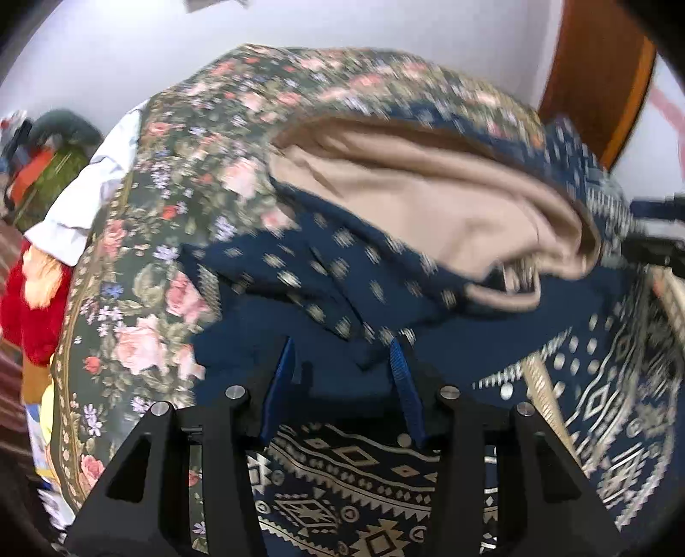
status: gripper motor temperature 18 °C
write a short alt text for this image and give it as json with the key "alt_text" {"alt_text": "black gripper fingers in front of rumpled navy patterned clothing on a floral cover"}
Camera-to-large navy garment at (334, 300) range (centimetres)? A rough figure will do. 17
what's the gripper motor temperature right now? the gripper motor is at 18 °C.
So how far is the floral bedspread at (141, 240) from the large navy garment at (334, 300) (centimetres)? A rough figure will do. 24
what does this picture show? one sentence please a pile of navy patterned clothing with a beige lining lies on a floral bedspread, with black gripper fingers reaching in from the bottom.
Which sits further from the lens, the floral bedspread at (141, 240) or point (381, 266)? floral bedspread at (141, 240)
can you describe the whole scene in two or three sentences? dark blue patterned fabric with a beige inner side is heaped on a green cover printed with pink flowers. black gripper fingers with blue inner edges come in from the bottom, and another dark gripper-like part shows at the right edge. behind it there's a pale wall and some brown wood, with colorful soft-looking items piled on the left.
